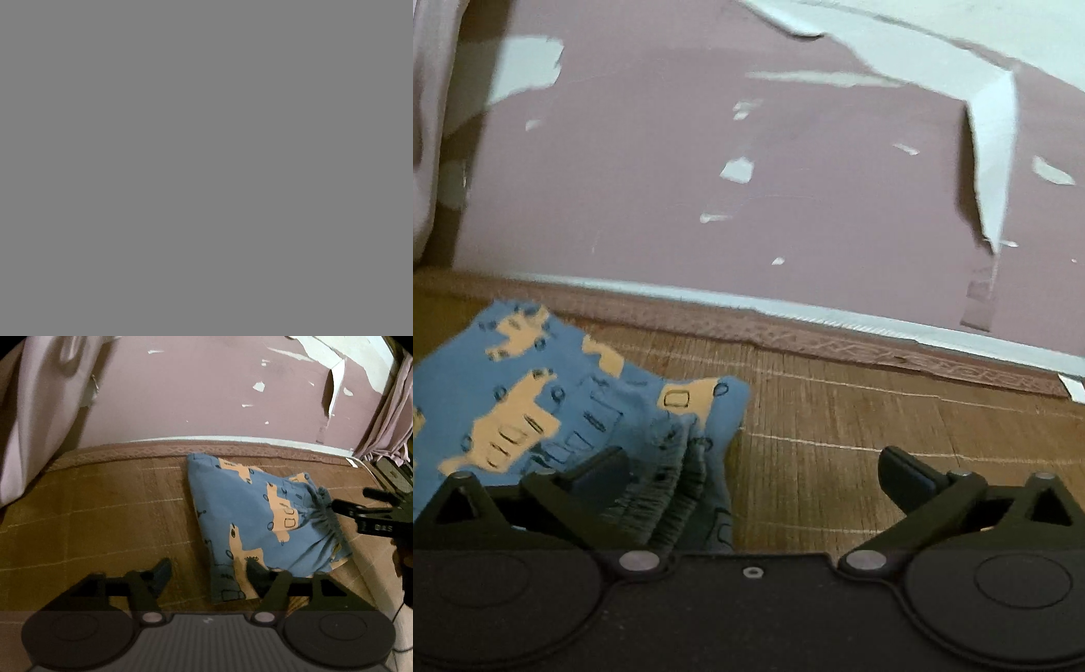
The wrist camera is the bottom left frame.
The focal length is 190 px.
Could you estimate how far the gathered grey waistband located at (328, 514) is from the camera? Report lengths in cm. Roughly 23.5 centimeters
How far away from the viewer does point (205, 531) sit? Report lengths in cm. Roughly 18.2 centimeters
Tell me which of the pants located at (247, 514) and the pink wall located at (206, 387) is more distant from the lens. The pink wall
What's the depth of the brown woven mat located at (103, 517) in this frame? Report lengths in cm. Roughly 19.3 centimeters
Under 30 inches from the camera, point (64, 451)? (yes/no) Yes
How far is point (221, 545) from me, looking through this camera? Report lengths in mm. Roughly 172 millimeters
